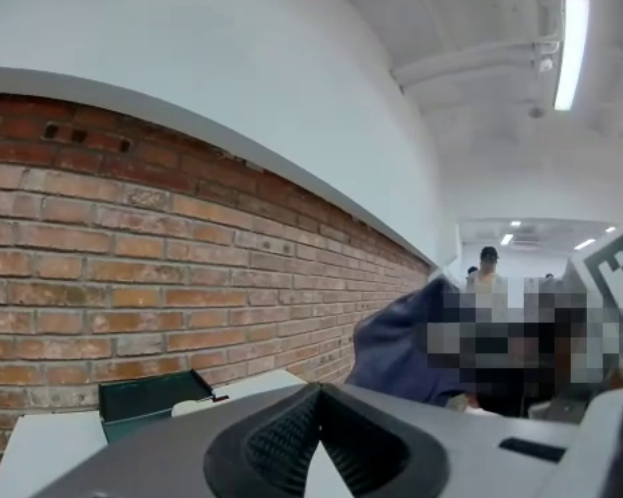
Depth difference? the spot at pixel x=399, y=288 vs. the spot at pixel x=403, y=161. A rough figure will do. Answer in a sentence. The spot at pixel x=399, y=288 is farther from the camera than the spot at pixel x=403, y=161 by 10 inches.
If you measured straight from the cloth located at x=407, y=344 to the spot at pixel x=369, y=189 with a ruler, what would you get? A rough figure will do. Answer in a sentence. The real-world distance between the cloth located at x=407, y=344 and the spot at pixel x=369, y=189 is approximately 34 inches.
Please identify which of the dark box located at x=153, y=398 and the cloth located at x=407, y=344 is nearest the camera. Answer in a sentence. Out of the dark box located at x=153, y=398 and the cloth located at x=407, y=344, closest to the camera is the cloth.
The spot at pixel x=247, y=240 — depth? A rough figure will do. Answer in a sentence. The distance from the camera to the spot at pixel x=247, y=240 is 24 inches.
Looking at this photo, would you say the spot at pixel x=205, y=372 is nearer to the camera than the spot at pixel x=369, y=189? yes
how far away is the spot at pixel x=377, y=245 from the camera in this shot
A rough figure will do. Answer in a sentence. From where the picture was taken, the spot at pixel x=377, y=245 is about 51 inches away.
